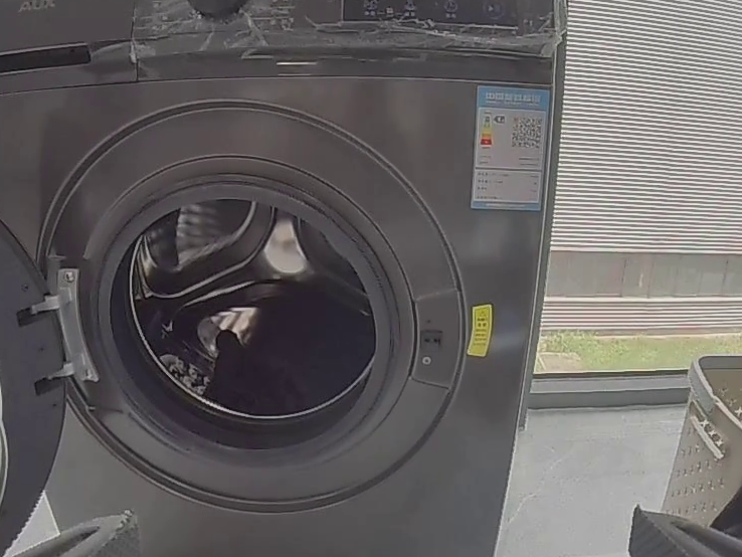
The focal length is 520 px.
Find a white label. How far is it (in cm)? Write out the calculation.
Pixel: (511, 117)
Edges: (507, 209), (514, 88)
Apparent size = sqrt((514 - 507)^2 + (209 - 88)^2) = 121 px
Real size ≈ 11.0 cm
Depth = focal length * real size / apparent size = 520 * 11.0 / 121 = 47.3 cm
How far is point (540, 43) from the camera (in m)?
0.421
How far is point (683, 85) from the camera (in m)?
1.039
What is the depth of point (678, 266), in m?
1.181
